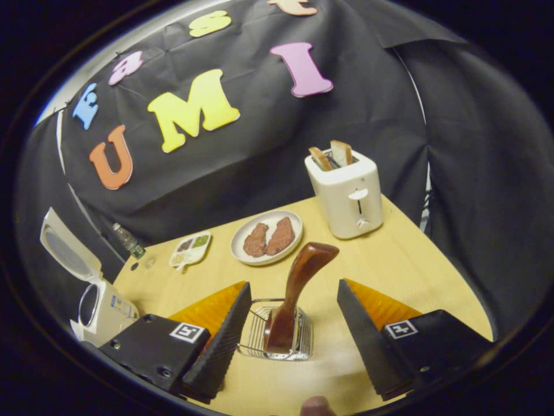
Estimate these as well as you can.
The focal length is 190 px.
What's the distance from my viewpoint to the toaster seen at [347, 190]? Measure in millimeters. Return JSON.
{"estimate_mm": 307}

Work out how far the counter seen at [408, 271] is from the camera's viewpoint. Measure in millimeters. Return JSON.
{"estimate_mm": 239}

In terms of depth, which comes first from the camera: pixel [373, 184] or pixel [227, 226]? Return JSON.
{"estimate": "pixel [373, 184]"}

Estimate how far from the lens pixel [393, 199] is. Measure in millimeters. Return JSON.
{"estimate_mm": 727}

Which is closest to the camera between pixel [409, 314] and pixel [326, 273]? Return JSON.
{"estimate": "pixel [409, 314]"}

depth of pixel [179, 161]
Measure in millimeters. Return JSON.
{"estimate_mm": 658}

What depth would a depth sensor at the camera report for pixel [188, 192]? Measure in millimeters. Return JSON.
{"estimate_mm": 705}

